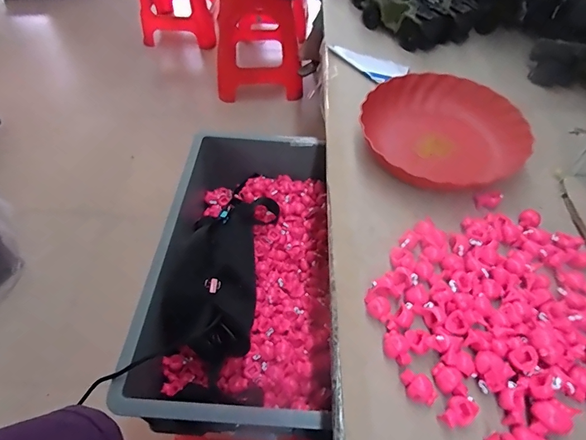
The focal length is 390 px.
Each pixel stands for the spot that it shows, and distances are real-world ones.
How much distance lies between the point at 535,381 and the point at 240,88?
1737 millimetres

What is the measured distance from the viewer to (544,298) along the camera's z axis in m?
0.443

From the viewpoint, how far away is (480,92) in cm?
62.7

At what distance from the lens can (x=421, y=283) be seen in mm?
458

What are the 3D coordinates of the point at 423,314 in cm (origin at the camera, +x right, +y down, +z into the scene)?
(14.6, 10.5, 43.6)

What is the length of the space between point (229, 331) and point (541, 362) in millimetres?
373

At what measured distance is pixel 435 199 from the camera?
0.576 metres

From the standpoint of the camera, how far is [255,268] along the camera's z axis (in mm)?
673

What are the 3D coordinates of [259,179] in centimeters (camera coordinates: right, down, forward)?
(-7.0, -8.3, 80.7)

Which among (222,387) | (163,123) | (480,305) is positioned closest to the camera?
(480,305)

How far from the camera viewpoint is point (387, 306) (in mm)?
439

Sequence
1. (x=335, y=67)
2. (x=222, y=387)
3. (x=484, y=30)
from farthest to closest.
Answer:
(x=484, y=30) → (x=335, y=67) → (x=222, y=387)

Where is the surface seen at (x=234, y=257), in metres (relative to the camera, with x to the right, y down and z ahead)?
(-0.092, 0.059, 0.618)

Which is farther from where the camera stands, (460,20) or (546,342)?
(460,20)

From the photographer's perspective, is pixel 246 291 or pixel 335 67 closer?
pixel 246 291

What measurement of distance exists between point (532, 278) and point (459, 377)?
16.1 centimetres

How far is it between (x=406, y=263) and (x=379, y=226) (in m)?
0.078

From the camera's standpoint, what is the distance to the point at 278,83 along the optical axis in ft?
6.123

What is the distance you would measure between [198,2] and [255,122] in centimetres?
80.2

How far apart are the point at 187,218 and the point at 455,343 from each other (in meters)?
0.468

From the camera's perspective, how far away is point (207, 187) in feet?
2.656

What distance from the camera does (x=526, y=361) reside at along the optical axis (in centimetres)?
39.0

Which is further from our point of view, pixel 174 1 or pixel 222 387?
pixel 174 1
